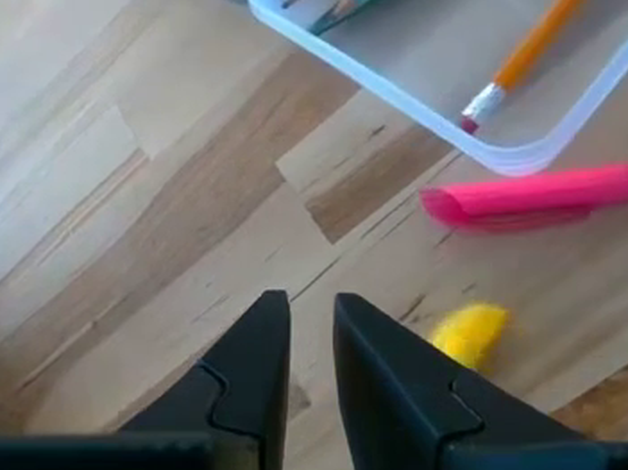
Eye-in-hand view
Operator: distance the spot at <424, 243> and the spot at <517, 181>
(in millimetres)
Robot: 37 millimetres
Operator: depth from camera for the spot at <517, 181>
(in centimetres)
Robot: 19.6 centimetres
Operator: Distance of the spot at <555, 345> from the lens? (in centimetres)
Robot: 18.8 centimetres
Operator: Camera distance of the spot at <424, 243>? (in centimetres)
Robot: 20.9 centimetres
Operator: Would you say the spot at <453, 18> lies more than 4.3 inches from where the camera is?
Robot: yes
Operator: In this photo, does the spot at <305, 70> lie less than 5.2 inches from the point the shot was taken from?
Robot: no
